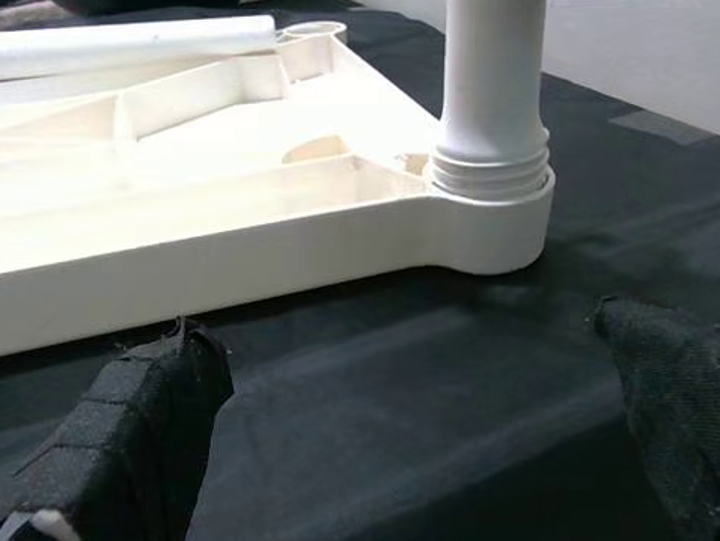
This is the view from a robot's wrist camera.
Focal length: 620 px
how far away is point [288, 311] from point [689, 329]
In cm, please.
17.8 cm
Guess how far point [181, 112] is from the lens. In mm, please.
403 mm
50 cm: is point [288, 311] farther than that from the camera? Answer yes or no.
no
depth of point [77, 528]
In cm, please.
6.1 cm
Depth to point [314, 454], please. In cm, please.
18.8 cm
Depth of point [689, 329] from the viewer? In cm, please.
8.2 cm
